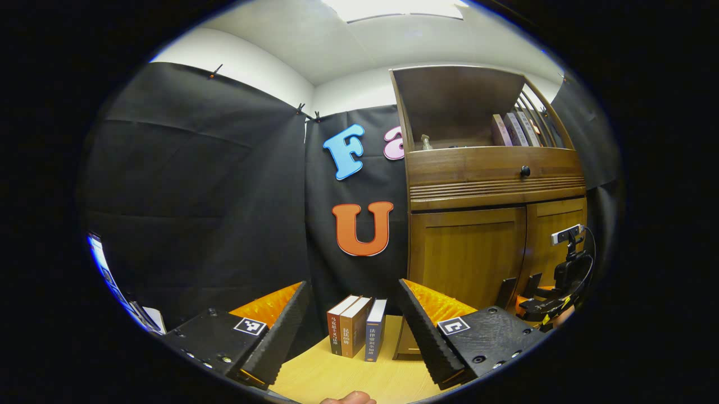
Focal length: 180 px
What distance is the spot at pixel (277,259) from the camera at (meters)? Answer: Around 0.678 metres.
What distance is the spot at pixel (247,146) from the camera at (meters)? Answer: Around 0.592 metres.
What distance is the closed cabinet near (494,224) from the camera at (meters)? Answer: Around 0.288 metres.
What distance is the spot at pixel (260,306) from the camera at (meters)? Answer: Around 0.087 metres.
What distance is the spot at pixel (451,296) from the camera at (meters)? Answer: Around 0.310 metres.
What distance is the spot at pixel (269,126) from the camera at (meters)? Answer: Around 0.682 metres.
